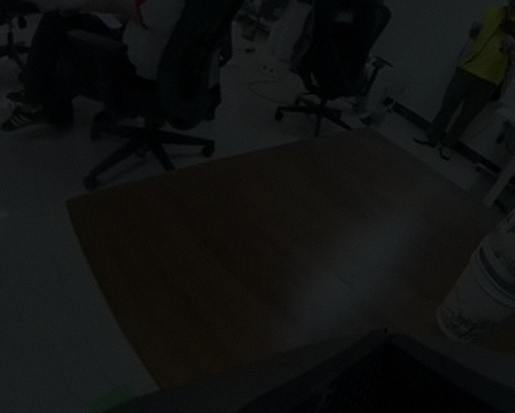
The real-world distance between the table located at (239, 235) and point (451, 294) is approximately 0.8 feet.
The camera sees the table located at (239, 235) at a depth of 1.1 feet.
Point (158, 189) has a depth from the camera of 1.2 feet.
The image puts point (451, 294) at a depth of 0.9 feet.
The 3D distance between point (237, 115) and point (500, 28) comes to 7.8 feet.
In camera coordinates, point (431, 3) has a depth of 8.0 feet.
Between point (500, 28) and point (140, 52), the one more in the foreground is point (140, 52).
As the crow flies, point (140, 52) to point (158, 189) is 3.0 feet.
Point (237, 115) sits 7.3 feet from the camera.
